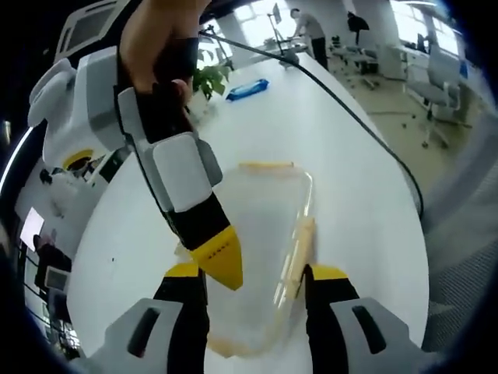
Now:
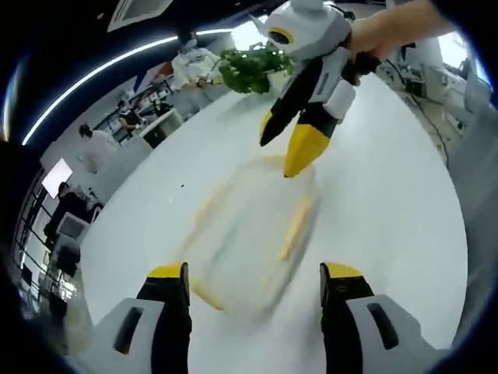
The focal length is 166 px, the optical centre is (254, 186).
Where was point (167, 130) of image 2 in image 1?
[123, 156]
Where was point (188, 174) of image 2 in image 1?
[117, 243]
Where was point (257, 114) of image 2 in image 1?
hidden
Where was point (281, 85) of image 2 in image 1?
[201, 107]
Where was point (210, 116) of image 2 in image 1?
hidden
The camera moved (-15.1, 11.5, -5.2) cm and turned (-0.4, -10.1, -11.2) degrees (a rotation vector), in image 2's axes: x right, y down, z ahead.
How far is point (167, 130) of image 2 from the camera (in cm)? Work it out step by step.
Match in image 1: (123, 156)
Lens distortion: too large to triangulate
Depth by eye ~ 301.5 cm
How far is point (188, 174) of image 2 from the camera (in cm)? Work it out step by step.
Match in image 1: (117, 243)
Lens distortion: too large to triangulate
Depth by eye ~ 42.5 cm
